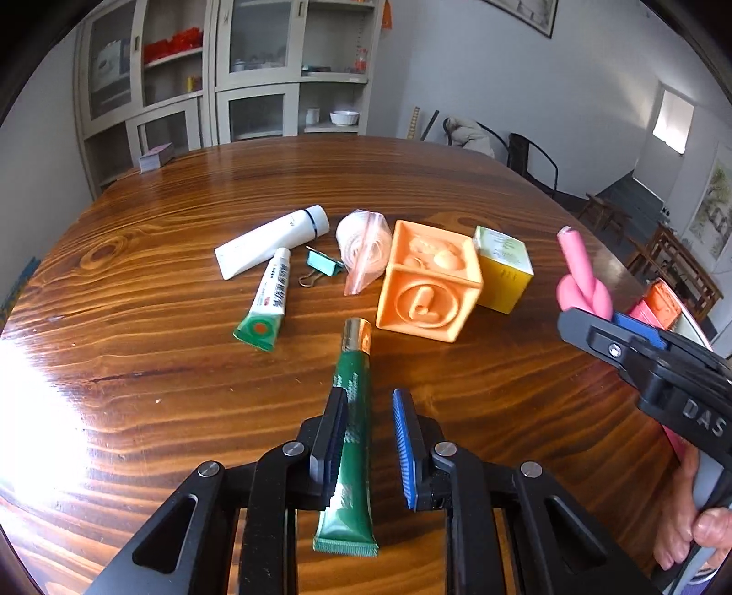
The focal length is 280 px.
At what distance from the camera does the embossed orange block appear in millimetres? Answer in JSON.

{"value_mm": 158}

Say the depth of pixel column 423, row 254. Measure in millimetres. Answer in JSON.

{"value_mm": 164}

Find the soft dark-green tube and give the pixel. Answer in JSON.

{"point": [355, 366]}

For this image, is pixel column 453, row 227 less than 160mm away from the camera? Answer in JSON.

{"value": false}

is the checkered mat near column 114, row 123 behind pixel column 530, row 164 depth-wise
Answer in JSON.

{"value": null}

Where in the image can you see the round table? Answer in JSON.

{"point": [183, 389]}

